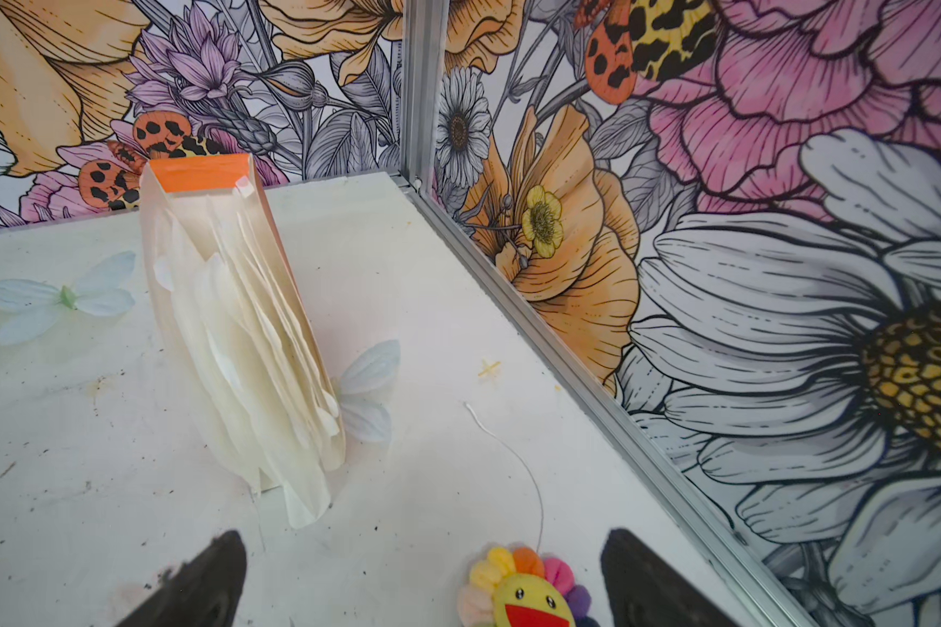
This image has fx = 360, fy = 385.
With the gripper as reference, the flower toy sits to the right.
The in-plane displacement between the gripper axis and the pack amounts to 84 millimetres to the left and 8 millimetres up.
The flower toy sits 180 millimetres from the camera.
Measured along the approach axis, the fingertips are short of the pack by 92 millimetres.
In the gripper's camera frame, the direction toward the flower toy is down.
